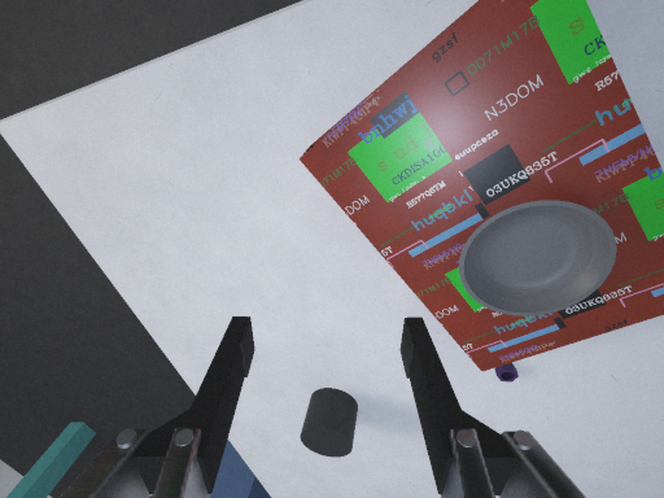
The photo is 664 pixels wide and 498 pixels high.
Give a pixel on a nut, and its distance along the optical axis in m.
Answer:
(506, 372), 0.318 m

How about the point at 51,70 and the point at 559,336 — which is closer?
the point at 559,336

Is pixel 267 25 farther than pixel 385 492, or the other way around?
pixel 385 492

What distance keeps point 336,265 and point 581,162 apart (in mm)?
178

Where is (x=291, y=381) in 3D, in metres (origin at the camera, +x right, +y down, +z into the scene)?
(-0.047, 0.152, 0.392)

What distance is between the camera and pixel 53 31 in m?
1.054

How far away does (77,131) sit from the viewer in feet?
0.884

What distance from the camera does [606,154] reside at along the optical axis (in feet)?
0.590

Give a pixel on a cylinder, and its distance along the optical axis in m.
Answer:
[330, 423], 0.350 m

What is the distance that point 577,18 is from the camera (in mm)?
153

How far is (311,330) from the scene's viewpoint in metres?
0.340

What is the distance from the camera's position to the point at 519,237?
0.209 m

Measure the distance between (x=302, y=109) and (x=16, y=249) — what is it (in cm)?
205.8

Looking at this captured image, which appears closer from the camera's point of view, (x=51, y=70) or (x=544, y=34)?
(x=544, y=34)

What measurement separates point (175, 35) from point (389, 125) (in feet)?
3.553

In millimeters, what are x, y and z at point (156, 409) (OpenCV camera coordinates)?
(-1140, 1039, 2234)

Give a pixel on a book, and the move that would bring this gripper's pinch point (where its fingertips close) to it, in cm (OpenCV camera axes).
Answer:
(496,151), offset (9.2, -8.9, 4.8)

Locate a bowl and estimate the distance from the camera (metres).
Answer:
(537,258), 0.214 metres

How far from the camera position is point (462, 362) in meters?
0.324

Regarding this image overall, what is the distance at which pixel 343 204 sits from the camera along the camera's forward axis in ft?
0.737

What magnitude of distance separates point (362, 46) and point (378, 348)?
0.837 ft
